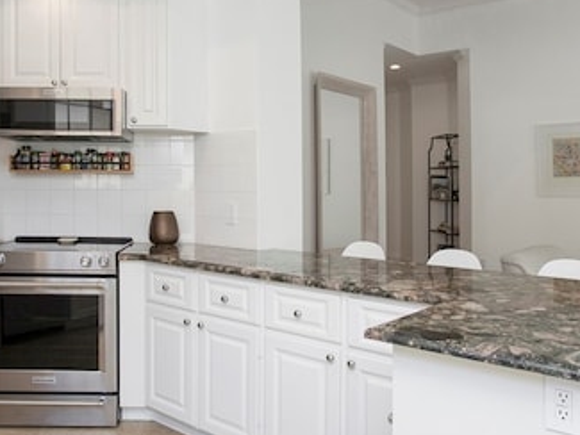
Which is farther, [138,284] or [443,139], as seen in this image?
[443,139]

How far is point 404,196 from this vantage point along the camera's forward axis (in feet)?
23.6

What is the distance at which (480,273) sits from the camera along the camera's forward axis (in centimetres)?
239

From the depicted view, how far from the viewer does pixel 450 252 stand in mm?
2706

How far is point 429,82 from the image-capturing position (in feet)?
23.3

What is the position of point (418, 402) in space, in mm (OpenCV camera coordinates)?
(303, 440, 1456)

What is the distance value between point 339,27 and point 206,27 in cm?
171

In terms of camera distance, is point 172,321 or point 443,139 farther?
point 443,139

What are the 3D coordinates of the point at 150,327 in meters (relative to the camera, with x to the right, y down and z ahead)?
(-0.70, 0.55, 2.90)

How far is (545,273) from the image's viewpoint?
2.44 m

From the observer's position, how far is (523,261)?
4.43 m

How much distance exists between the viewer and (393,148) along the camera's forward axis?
732 centimetres

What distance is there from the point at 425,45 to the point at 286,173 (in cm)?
338

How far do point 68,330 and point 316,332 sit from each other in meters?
1.39

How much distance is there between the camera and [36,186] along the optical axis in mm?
3524

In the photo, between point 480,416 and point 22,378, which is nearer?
point 480,416

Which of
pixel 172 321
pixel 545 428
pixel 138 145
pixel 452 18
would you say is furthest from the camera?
pixel 452 18

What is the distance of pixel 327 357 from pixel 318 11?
3.11 meters

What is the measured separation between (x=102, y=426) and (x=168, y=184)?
1.41 metres

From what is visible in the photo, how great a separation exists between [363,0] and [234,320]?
355 centimetres

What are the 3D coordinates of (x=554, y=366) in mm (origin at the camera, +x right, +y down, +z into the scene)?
(516, 291, 1217)

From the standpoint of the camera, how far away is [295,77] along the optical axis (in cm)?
343

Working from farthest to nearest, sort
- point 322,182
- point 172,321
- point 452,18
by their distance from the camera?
point 452,18 → point 322,182 → point 172,321
